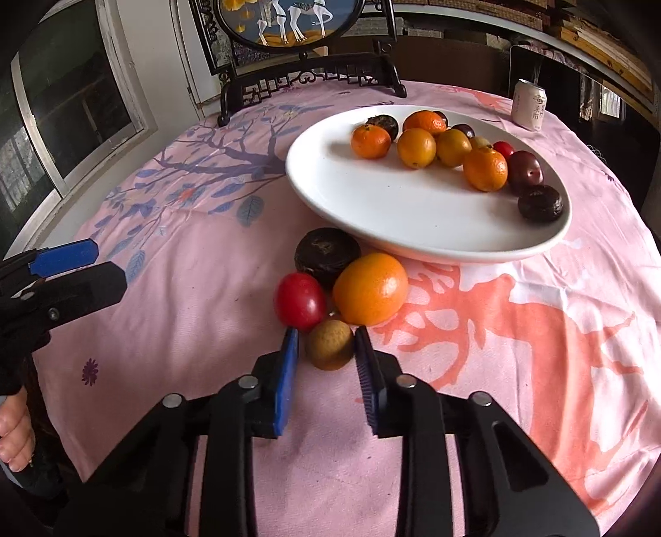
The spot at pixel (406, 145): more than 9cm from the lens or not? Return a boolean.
True
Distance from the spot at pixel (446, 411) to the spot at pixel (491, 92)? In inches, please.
48.4in
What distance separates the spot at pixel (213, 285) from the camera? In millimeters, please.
168mm
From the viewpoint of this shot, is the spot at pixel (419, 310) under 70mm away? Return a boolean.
False
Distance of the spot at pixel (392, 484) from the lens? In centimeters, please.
8.2cm
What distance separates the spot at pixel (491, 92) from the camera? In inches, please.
28.1in
